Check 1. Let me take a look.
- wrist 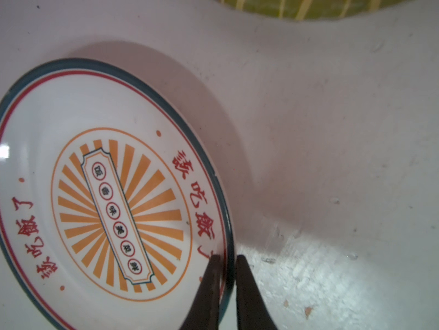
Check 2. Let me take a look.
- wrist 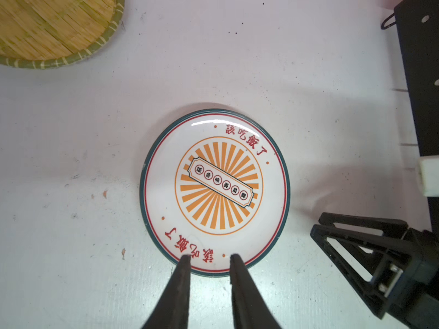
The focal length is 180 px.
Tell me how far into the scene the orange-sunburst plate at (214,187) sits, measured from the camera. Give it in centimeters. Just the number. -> 23.1
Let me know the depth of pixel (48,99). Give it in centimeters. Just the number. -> 19.1
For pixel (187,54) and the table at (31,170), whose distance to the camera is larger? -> pixel (187,54)
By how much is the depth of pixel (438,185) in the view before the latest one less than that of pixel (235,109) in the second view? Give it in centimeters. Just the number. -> 17.6
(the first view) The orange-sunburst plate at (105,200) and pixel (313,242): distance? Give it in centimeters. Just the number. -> 12.8
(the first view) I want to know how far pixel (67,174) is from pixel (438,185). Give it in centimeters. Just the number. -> 20.3
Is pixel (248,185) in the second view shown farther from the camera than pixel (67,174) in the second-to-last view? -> Yes
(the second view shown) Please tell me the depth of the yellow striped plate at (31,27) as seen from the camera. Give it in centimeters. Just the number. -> 18.5
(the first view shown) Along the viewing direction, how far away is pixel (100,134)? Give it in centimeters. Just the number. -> 11.4
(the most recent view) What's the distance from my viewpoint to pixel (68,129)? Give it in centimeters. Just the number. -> 19.3
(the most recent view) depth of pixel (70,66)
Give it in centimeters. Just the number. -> 20.0
